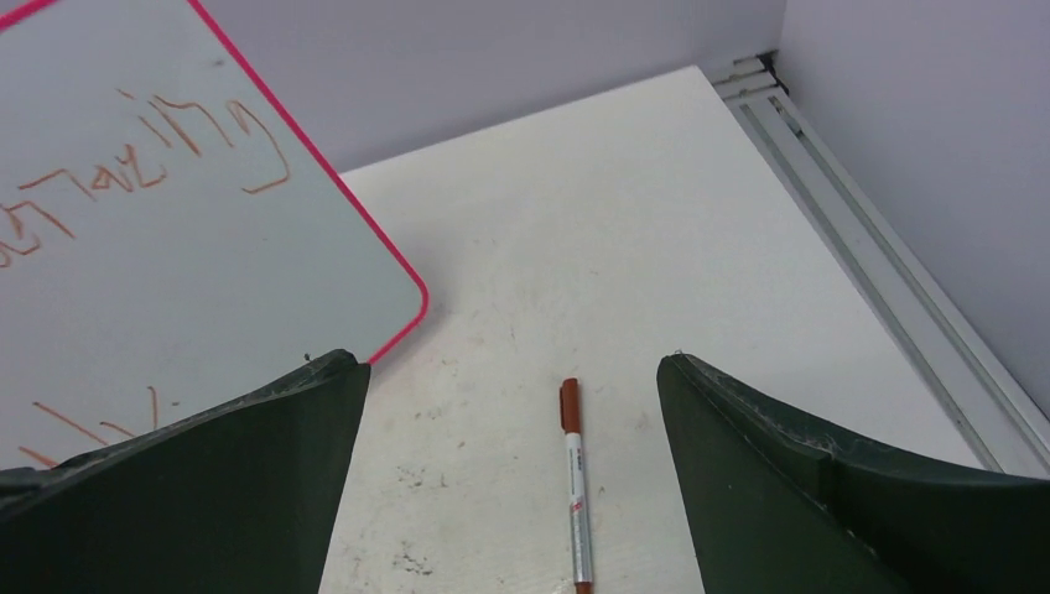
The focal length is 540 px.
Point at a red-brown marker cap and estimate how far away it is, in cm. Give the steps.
Position in the image: (570, 386)
Opposite edges: (568, 379), (571, 432)
Size in the image = √((571 - 568)² + (432 - 379)²) = 53 px
Physical size ≈ 3.8 cm
Distance from the camera = focal length · physical size / size in the image = 540 · 3.8 / 53 = 38.7 cm
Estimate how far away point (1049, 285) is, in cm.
34.2
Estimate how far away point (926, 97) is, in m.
0.40
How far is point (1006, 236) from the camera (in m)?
0.36
